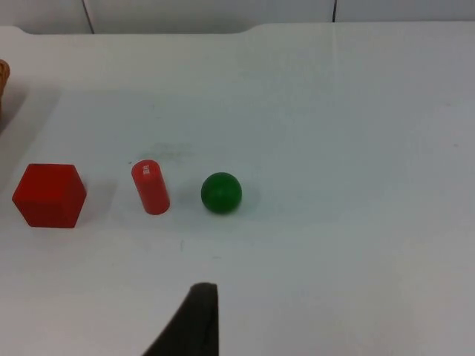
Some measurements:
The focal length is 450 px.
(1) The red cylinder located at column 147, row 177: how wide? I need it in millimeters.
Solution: 27mm
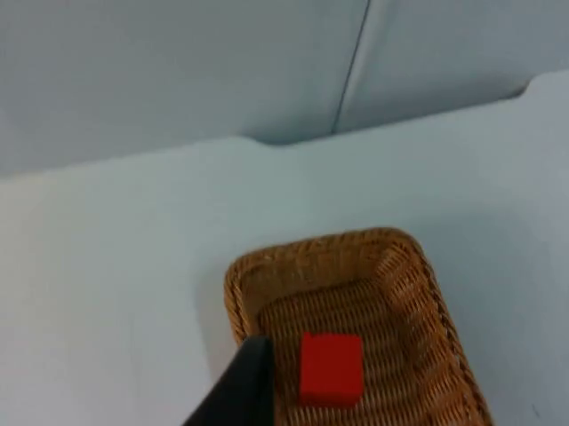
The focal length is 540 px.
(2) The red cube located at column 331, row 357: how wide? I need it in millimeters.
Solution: 50mm
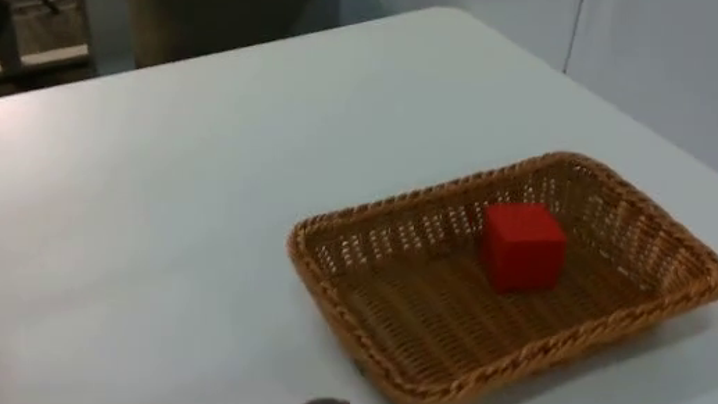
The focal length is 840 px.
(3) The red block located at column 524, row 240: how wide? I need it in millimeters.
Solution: 65mm
